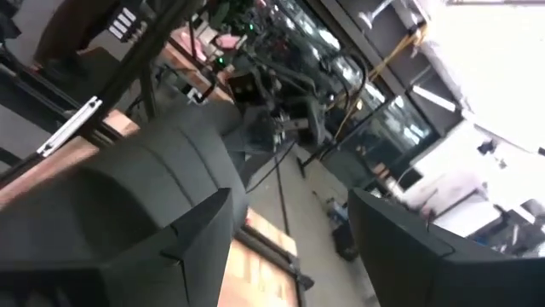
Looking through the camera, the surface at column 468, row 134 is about 4.67 metres away.
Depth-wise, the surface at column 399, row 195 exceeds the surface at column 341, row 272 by 1.04 metres.
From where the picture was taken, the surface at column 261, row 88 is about 0.36 metres away.
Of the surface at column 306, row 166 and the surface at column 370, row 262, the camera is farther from the surface at column 306, row 166.
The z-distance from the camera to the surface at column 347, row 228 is 3.87 metres.
